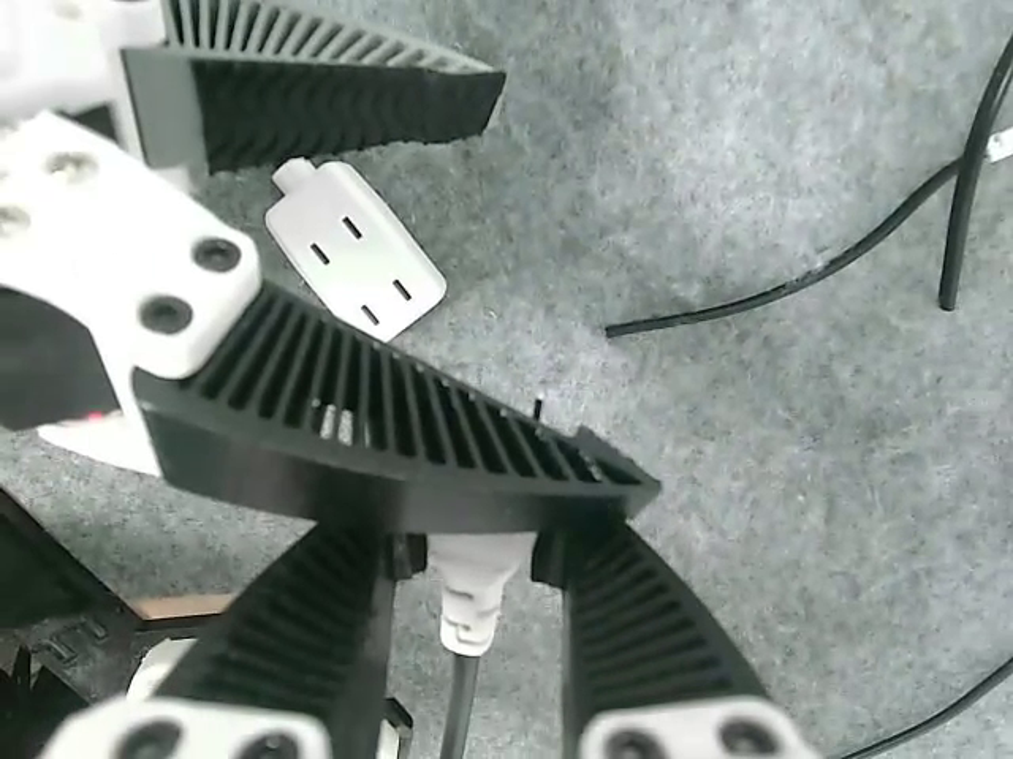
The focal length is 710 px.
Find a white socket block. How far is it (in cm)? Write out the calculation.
Position in the image: (356, 269)
Opposite edges: (304, 278), (391, 210)
Size in pixels = √((391 - 304)² + (278 - 210)²) = 110 px
Real size ≈ 3.2 cm
Distance = focal length × real size / size in pixels = 710 × 3.2 / 110 = 20.7 cm
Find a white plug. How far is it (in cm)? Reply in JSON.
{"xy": [472, 607], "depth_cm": 12.4}
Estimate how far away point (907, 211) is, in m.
0.226
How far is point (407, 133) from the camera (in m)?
0.141
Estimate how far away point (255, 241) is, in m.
0.219
